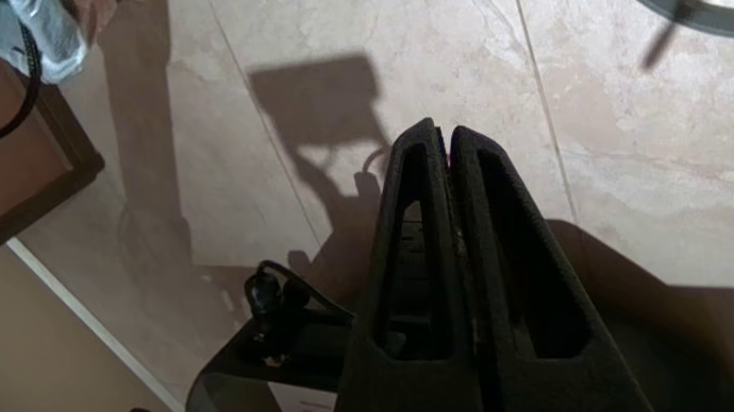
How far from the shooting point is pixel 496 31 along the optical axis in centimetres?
54.2

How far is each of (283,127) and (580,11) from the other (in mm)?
334

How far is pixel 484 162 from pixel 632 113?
46.2 centimetres

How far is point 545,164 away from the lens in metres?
0.59

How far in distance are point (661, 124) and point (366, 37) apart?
25.8 centimetres

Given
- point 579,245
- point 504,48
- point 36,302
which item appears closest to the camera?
point 504,48

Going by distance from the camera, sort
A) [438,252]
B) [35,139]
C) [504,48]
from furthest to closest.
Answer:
[35,139] → [504,48] → [438,252]

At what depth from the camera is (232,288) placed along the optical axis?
3.073 feet

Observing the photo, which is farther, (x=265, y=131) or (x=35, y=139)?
(x=35, y=139)

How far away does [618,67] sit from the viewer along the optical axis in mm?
512

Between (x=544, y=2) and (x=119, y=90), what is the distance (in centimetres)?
51.9

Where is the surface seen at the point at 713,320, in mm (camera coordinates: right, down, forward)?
(305, 101, 599)

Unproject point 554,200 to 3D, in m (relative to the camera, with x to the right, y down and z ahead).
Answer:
(0.166, -0.006, 0.608)

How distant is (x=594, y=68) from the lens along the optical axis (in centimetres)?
52.1

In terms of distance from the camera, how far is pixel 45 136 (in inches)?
34.01

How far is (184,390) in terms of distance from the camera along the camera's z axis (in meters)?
1.17

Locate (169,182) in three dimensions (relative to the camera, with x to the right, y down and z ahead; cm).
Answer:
(-24.6, -3.1, 86.4)

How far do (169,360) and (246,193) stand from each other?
0.46 meters

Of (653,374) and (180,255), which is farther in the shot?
(180,255)

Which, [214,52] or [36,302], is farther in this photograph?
[36,302]

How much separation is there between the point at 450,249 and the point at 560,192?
0.53m

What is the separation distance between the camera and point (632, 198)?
57.0cm

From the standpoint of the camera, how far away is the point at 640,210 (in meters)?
0.57
